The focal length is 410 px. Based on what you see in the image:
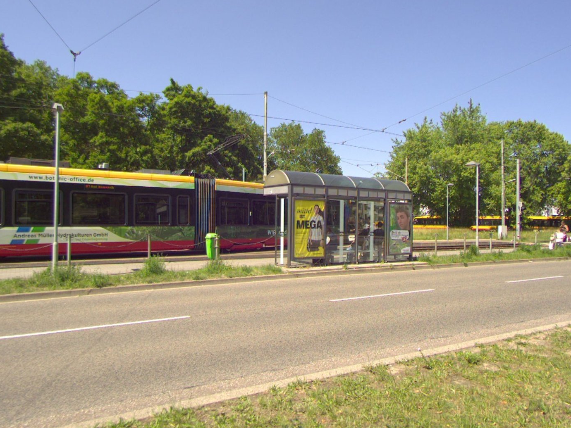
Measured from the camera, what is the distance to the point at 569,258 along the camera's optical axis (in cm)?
1940

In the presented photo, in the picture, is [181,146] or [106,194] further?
[181,146]

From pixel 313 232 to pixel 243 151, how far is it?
1510 inches

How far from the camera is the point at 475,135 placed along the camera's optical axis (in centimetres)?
6840

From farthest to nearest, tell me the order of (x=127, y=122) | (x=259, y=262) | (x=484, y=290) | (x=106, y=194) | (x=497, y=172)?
1. (x=497, y=172)
2. (x=127, y=122)
3. (x=106, y=194)
4. (x=259, y=262)
5. (x=484, y=290)

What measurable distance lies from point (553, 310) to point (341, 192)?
289 inches

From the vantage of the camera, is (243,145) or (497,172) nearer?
(243,145)

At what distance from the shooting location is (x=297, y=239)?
12.7 metres

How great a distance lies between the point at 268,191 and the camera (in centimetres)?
1342

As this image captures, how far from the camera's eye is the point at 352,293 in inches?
342

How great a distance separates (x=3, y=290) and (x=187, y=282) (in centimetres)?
389

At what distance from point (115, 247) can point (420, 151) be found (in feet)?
205

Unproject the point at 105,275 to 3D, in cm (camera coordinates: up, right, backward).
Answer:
(-143, -431, -948)

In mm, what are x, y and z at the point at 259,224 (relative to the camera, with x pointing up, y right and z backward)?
(-533, -1347, -20247)

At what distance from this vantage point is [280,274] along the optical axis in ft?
38.1

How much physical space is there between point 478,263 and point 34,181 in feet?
54.9

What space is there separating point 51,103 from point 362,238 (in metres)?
10.4

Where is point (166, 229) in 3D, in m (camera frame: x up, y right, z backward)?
(-0.61, -4.96, -16.63)

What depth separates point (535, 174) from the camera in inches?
3137

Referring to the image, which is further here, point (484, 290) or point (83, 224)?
point (83, 224)

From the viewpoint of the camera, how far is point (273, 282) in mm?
10437

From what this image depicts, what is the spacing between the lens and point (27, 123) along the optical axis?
29929mm

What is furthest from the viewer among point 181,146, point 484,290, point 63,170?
point 181,146
